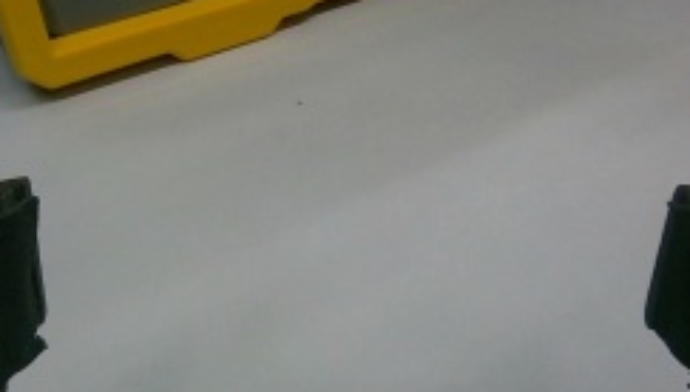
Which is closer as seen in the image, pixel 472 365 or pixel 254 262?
pixel 472 365

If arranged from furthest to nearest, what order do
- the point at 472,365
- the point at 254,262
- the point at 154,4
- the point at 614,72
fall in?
the point at 614,72 > the point at 154,4 > the point at 254,262 > the point at 472,365

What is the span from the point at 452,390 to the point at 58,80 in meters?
0.212

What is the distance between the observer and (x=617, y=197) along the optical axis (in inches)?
9.48

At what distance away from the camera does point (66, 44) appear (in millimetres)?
264

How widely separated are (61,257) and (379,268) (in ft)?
0.360

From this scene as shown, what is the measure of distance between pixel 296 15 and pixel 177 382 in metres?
0.231

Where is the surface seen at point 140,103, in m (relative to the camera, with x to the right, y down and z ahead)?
(-0.094, -0.042, 0.275)

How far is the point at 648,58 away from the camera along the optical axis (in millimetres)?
318

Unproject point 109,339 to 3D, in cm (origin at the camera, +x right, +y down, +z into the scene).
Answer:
(-7.2, 4.4, 18.3)

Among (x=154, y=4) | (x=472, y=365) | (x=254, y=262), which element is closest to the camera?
(x=472, y=365)

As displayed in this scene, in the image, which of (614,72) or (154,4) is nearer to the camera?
(154,4)

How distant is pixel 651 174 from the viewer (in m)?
0.251

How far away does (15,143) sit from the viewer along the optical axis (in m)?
0.251

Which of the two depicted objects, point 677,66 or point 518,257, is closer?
point 518,257

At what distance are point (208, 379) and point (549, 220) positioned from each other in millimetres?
132

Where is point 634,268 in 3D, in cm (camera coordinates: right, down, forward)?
(9.5, 2.4, 21.4)

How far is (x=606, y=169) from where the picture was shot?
0.829 feet

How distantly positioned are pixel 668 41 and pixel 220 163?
243 mm

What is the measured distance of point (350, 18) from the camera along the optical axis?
1.121 feet

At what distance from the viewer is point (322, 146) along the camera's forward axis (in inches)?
10.10

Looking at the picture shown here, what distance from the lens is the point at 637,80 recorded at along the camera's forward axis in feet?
0.993

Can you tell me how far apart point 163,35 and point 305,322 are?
16.6cm
